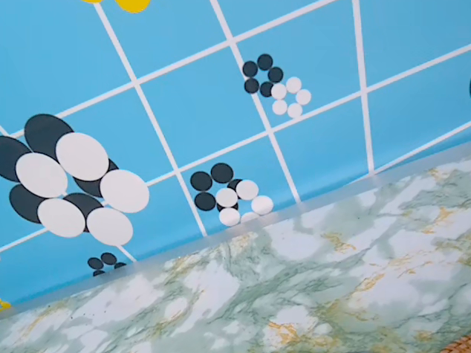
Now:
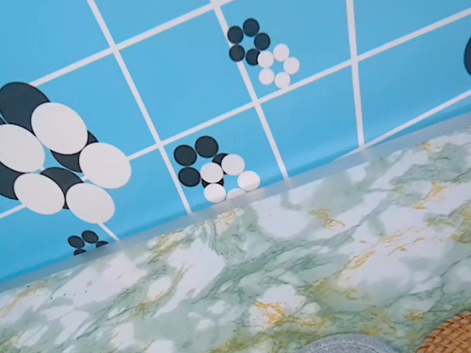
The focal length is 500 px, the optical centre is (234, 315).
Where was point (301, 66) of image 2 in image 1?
[313, 97]
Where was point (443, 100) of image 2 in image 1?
[449, 128]
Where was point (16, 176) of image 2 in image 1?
[40, 201]
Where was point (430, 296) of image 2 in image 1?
[438, 317]
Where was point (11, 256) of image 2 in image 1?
[33, 276]
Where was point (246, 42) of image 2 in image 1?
[260, 76]
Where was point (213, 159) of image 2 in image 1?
[228, 184]
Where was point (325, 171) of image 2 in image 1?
[336, 196]
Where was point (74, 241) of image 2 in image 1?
[93, 262]
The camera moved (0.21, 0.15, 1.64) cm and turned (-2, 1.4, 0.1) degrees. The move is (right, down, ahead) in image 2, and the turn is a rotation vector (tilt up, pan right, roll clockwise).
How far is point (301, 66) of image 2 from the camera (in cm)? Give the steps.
Same point in image 1: (313, 97)
Lens distortion: small, but non-square pixels can throw off triangulation
Estimated depth: about 45.5 cm
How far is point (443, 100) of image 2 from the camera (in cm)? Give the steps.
Same point in image 1: (449, 128)
Lens distortion: small, but non-square pixels can throw off triangulation
Estimated depth: about 47.3 cm
